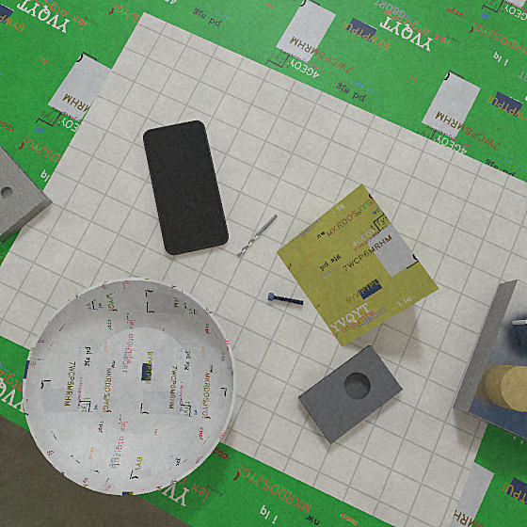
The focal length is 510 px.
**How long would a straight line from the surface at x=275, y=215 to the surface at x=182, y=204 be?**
About 11 centimetres.

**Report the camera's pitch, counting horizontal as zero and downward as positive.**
About 81 degrees.

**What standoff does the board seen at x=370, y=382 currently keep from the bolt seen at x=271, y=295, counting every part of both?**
About 8 centimetres.

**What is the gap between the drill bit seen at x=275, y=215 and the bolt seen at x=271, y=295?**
About 6 centimetres.

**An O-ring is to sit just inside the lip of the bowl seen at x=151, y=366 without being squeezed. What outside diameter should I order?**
About 21 centimetres.

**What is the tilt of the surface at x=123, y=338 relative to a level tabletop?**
About 0 degrees.

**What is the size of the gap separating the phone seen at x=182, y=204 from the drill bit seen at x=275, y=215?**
About 2 centimetres.

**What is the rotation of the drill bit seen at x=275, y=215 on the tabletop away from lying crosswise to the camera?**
About 48 degrees.

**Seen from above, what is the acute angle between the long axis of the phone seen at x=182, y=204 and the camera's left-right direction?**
About 77 degrees.

